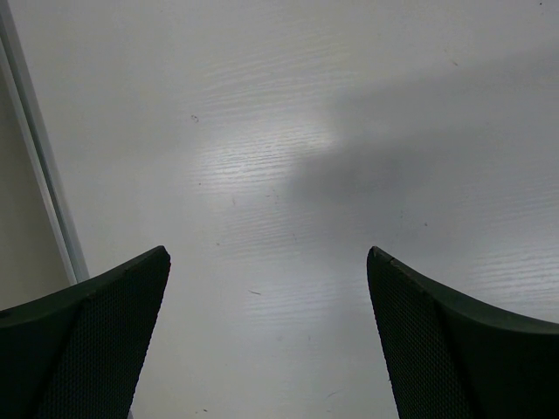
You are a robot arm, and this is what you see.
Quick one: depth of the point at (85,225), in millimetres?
347 millimetres
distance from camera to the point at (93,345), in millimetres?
89 millimetres
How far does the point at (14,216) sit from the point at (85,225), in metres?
0.075 metres
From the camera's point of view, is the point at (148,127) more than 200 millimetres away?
yep
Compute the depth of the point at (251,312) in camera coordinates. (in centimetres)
33.3 centimetres
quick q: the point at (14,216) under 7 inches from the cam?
nope
